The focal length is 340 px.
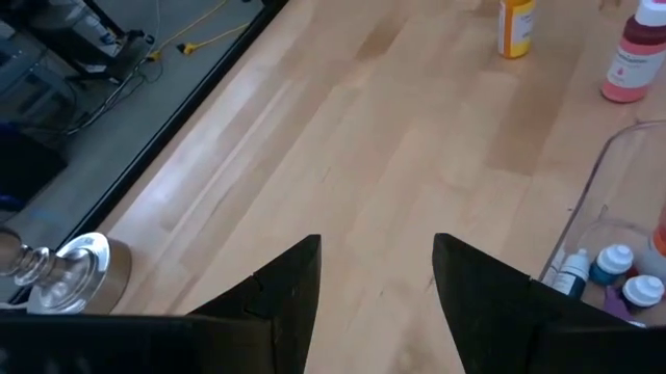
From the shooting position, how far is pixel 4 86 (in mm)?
2312

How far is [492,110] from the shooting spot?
37.0cm

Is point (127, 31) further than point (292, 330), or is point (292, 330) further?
point (127, 31)

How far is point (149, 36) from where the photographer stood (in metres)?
3.060

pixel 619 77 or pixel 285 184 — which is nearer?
pixel 619 77

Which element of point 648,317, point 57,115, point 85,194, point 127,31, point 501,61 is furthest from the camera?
point 127,31

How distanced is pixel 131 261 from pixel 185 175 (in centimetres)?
13.8

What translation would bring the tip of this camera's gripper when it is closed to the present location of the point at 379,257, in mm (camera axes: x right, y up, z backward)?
(32, -46, -218)

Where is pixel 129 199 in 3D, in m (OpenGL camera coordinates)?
(-0.318, -0.015, -0.515)

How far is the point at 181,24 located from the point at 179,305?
10.867 feet

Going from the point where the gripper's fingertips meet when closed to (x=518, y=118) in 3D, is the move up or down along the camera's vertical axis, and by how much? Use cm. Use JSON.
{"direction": "up", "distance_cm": 9.5}

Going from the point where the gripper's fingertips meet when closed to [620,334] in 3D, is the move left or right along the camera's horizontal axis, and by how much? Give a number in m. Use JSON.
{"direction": "right", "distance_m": 0.022}

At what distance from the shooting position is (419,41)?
1.552 feet

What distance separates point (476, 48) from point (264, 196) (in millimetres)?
329

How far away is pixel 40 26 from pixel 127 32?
68.8 centimetres

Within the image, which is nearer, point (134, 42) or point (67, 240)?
point (67, 240)

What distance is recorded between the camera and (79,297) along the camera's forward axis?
39.2 centimetres

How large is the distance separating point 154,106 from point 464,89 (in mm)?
2533

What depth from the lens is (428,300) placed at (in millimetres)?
90

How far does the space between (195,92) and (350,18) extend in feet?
0.965

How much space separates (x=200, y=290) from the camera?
1.247ft

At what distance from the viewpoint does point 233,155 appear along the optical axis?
483 millimetres

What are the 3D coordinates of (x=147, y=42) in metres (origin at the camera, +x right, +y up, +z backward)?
(-1.724, 1.356, -3.041)

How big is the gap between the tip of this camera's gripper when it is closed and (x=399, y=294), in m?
0.212

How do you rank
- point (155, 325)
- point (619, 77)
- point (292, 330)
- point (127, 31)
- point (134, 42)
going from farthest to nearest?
point (127, 31), point (134, 42), point (619, 77), point (292, 330), point (155, 325)

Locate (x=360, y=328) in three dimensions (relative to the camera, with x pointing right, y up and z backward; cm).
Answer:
(2.2, -12.3, -29.9)

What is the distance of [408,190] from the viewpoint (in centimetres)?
35.5
